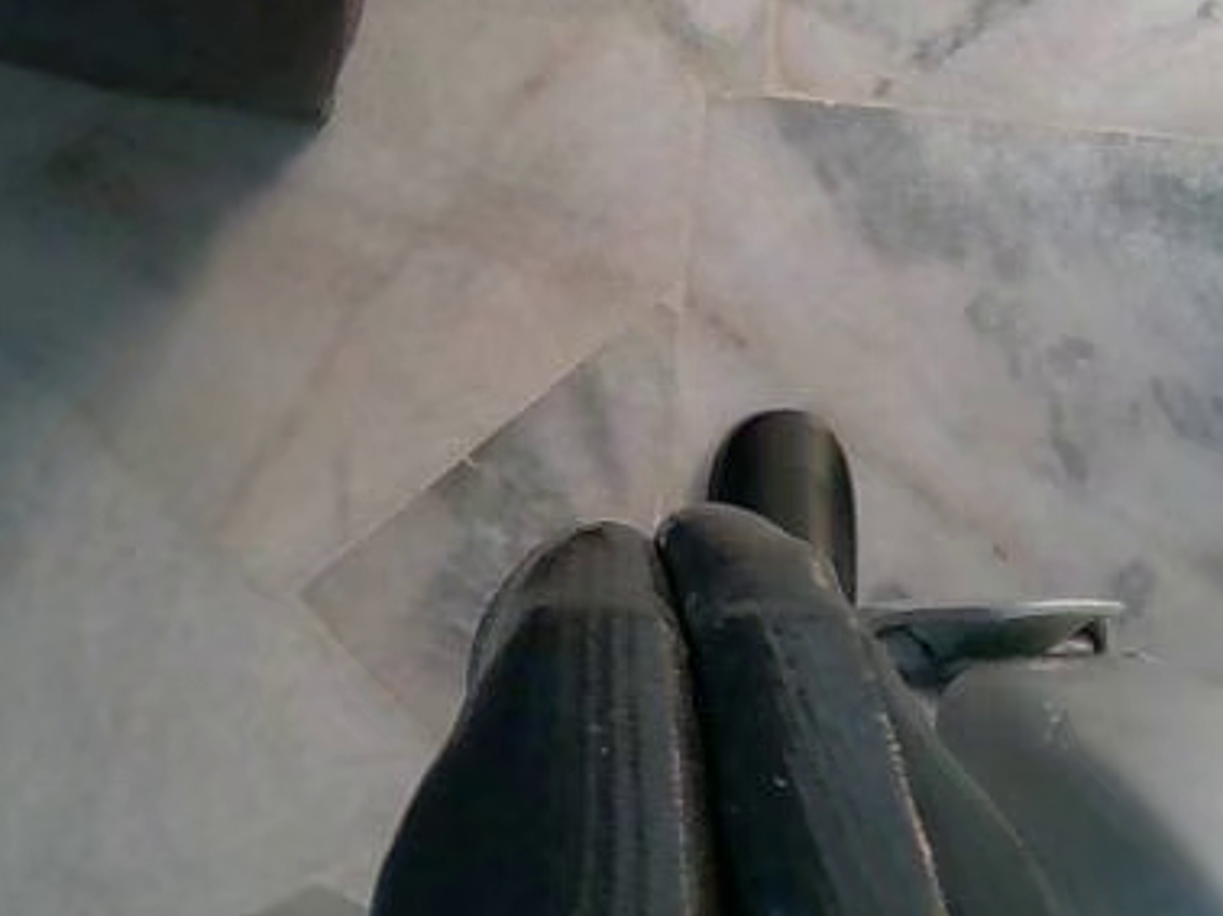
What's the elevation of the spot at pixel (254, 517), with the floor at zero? Its height is 0 centimeters.
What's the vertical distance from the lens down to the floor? It's 64 centimeters up.
